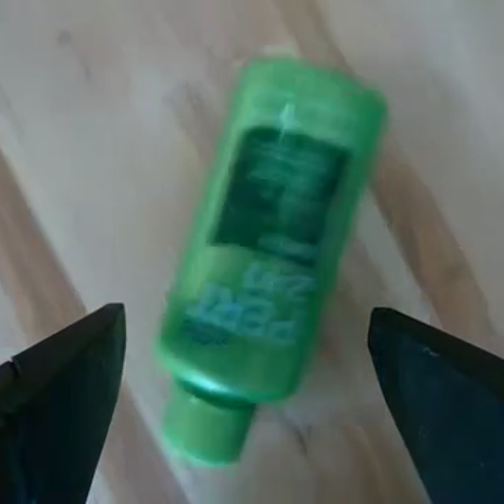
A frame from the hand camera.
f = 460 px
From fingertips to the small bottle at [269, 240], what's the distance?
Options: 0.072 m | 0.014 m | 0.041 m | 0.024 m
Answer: 0.024 m
